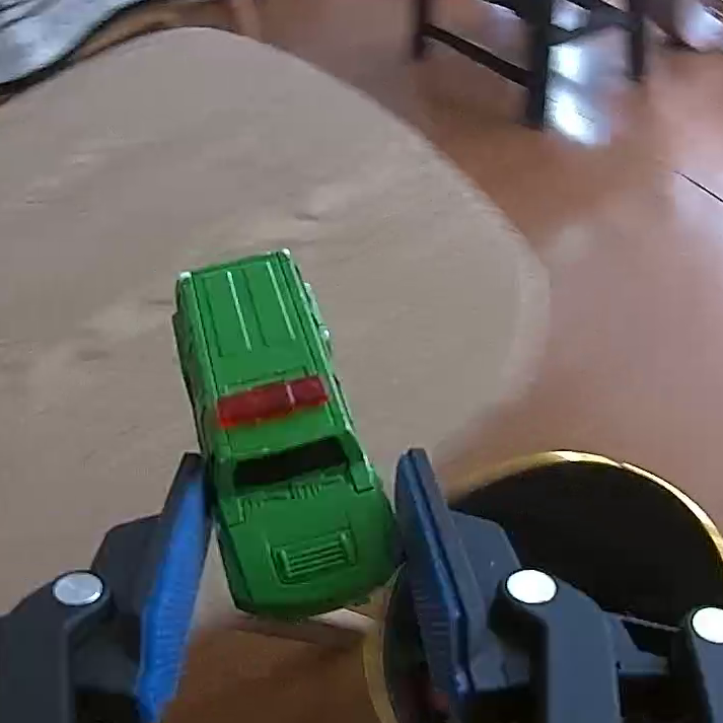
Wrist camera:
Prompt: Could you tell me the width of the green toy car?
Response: Approx. 28 millimeters

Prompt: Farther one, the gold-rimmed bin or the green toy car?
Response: The gold-rimmed bin

